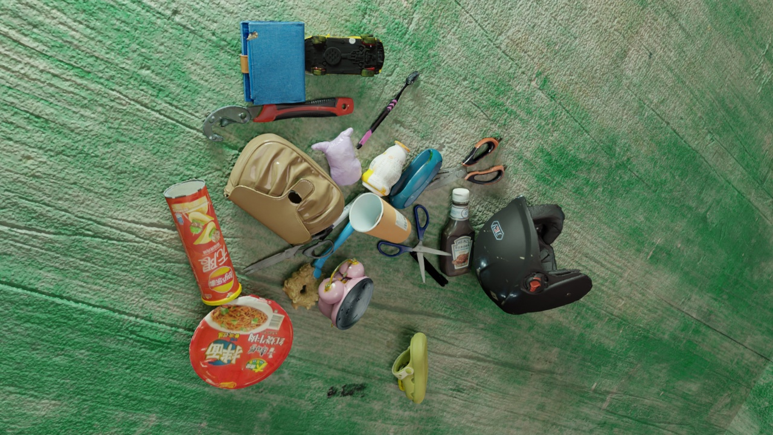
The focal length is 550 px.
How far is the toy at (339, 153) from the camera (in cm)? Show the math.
Edge pixels: (332, 139), (353, 184)
Real size across the view ~ 9.2 cm
Size in the image = sqrt((353 - 332)**2 + (184 - 139)**2) = 50 px
Depth = focal length * real size / size in the image = 550 * 9.2 / 50 = 101.2 cm
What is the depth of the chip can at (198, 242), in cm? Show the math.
Edge pixels: (182, 182), (226, 303)
Real size across the view ~ 22.2 cm
Size in the image = sqrt((226 - 182)**2 + (303 - 182)**2) = 129 px
Depth = focal length * real size / size in the image = 550 * 22.2 / 129 = 94.7 cm
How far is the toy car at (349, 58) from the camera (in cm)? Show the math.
Edge pixels: (304, 55), (384, 55)
Real size across the view ~ 13.9 cm
Size in the image = 384 - 304 = 80 px
Depth = focal length * real size / size in the image = 550 * 13.9 / 80 = 95.6 cm
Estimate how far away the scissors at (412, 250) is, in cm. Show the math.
Edge pixels: (416, 204), (444, 286)
Real size across the view ~ 18.3 cm
Size in the image = sqrt((444 - 416)**2 + (286 - 204)**2) = 87 px
Depth = focal length * real size / size in the image = 550 * 18.3 / 87 = 115.7 cm
